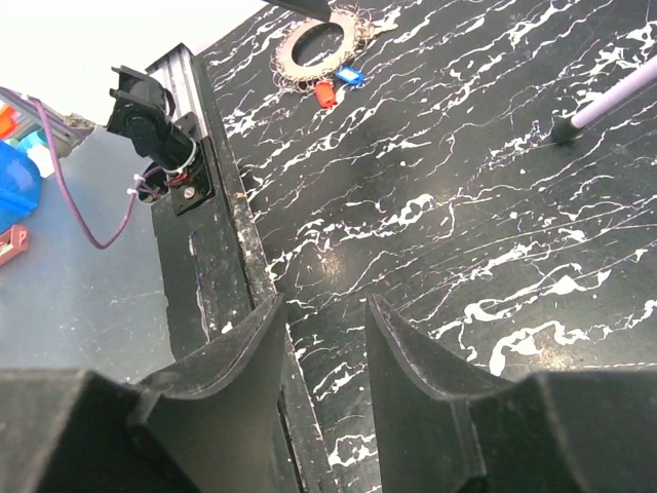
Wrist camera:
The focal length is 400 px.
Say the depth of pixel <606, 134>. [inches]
14.8 inches

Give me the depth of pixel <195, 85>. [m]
0.716 meters

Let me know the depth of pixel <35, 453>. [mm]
29 millimeters

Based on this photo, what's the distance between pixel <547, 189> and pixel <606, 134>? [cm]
7.6 centimeters

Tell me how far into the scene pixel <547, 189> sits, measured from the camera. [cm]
37.8 centimeters

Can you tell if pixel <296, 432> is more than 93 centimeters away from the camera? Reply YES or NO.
NO

